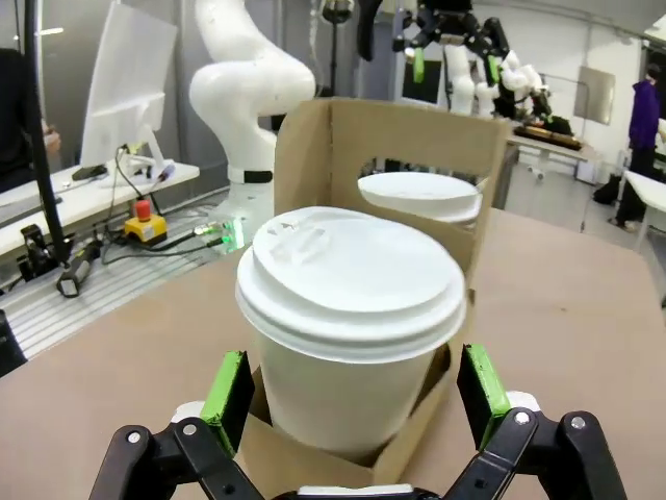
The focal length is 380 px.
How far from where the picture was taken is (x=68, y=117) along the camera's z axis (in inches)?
81.82

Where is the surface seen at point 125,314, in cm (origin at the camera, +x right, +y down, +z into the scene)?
(-23.1, 6.1, 37.5)

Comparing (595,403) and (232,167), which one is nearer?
(595,403)

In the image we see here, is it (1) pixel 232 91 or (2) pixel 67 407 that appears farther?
(1) pixel 232 91

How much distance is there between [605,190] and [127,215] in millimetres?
5141

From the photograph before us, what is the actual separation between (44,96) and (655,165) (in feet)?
17.075

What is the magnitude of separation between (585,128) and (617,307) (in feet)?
19.898

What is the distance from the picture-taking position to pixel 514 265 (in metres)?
0.504

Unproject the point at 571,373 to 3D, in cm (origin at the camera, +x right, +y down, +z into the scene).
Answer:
(23.4, 11.3, 30.9)

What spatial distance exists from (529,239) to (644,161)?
3.641 m

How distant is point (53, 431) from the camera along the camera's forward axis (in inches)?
8.81

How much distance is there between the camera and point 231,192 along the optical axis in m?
0.742

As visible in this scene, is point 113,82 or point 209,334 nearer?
point 209,334

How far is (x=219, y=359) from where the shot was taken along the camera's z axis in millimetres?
324

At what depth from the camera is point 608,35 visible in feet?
13.000

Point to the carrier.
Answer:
(387, 146)

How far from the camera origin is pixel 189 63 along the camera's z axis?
282.6cm

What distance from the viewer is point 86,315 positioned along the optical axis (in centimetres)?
58.3
